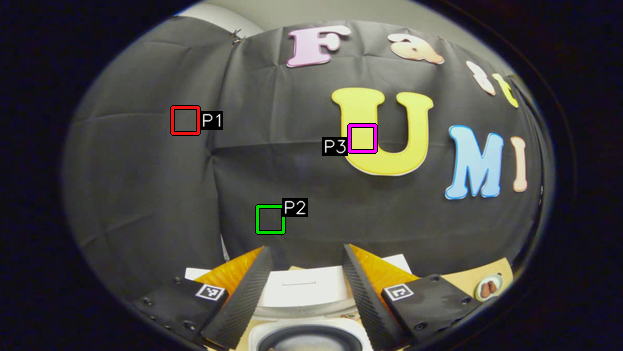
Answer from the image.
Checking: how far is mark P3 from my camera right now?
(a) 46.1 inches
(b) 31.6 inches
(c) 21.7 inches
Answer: c
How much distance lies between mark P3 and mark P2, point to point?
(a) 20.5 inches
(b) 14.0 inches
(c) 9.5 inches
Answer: a
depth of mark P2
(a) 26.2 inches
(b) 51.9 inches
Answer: a
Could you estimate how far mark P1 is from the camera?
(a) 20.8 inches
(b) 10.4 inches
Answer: a
